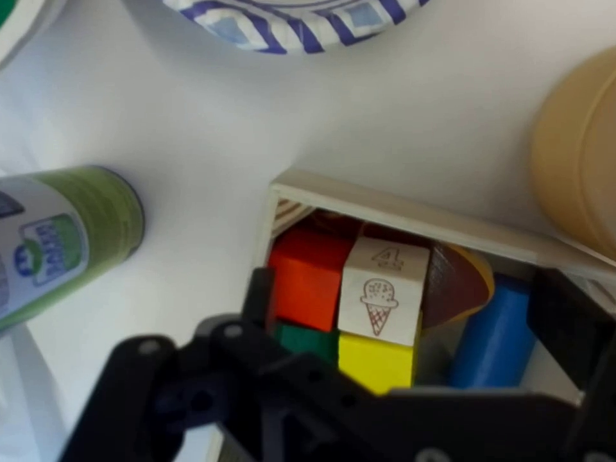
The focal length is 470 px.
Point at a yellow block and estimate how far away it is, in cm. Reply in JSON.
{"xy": [376, 363], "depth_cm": 18.6}
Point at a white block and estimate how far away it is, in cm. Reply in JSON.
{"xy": [380, 289], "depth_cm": 17.6}
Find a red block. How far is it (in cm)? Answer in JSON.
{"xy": [306, 276], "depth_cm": 18.1}
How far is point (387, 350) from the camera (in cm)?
18.2
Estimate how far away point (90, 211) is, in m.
0.174
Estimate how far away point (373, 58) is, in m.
0.204
